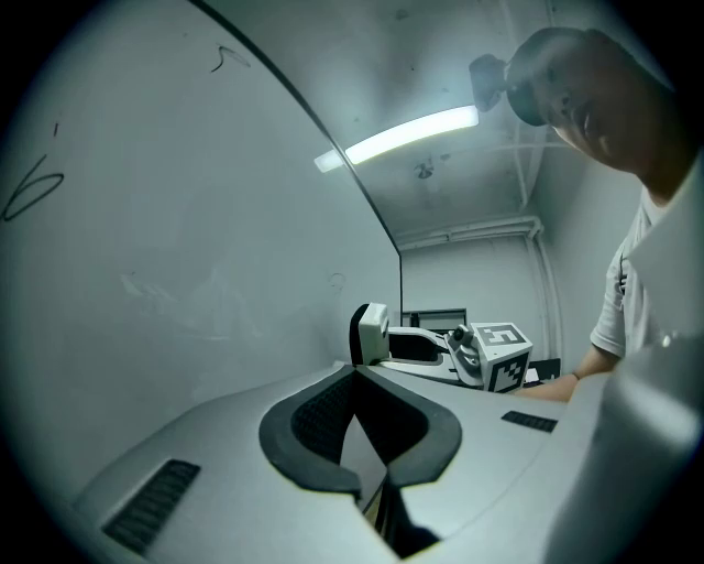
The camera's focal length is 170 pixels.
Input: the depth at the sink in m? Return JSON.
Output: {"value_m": null}
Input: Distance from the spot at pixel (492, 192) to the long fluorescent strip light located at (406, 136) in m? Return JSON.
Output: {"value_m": 1.95}
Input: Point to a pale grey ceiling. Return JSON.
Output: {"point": [461, 193]}
